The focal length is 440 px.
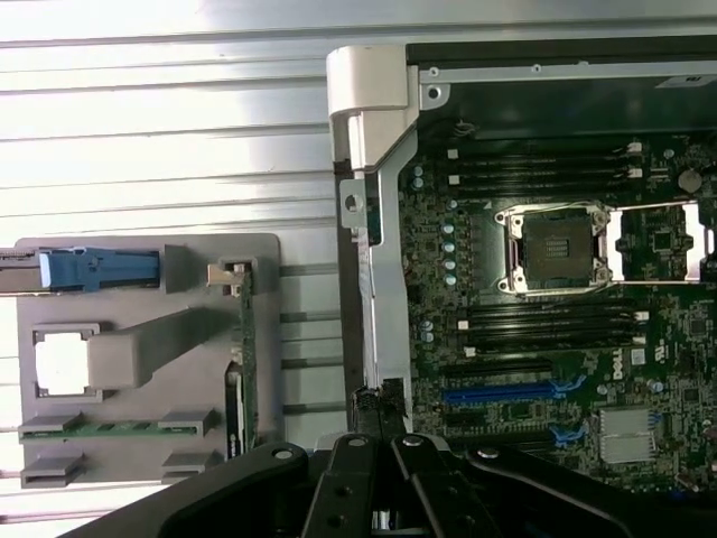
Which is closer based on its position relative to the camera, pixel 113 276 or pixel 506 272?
pixel 113 276

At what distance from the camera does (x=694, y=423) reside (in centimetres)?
37.1

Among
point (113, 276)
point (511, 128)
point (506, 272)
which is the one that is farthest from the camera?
point (506, 272)

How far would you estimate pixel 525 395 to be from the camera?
0.361m

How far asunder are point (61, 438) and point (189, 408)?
0.314 ft

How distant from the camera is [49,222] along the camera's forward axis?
0.367m

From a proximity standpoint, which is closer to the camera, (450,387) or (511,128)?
(511,128)

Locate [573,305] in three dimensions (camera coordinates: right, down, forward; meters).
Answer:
(0.177, 0.026, 0.361)

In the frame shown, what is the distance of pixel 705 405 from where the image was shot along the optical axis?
1.216ft

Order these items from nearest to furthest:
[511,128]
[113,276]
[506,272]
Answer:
[113,276] → [511,128] → [506,272]

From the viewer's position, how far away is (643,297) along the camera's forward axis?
0.364 meters

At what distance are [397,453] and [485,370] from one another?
0.906ft

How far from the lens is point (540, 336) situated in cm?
36.1

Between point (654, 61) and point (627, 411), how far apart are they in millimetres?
277

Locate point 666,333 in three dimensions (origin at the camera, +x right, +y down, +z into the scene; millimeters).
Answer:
(260, 50, 367)

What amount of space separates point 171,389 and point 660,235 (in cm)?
42.8

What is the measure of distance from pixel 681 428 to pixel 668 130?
0.250 meters

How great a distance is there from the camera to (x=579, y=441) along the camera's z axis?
36.7 centimetres

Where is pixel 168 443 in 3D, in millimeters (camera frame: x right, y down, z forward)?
(-159, 142, 368)

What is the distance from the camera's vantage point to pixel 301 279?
0.373 m

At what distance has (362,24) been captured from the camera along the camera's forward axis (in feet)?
1.192

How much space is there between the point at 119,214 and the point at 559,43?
34.1cm
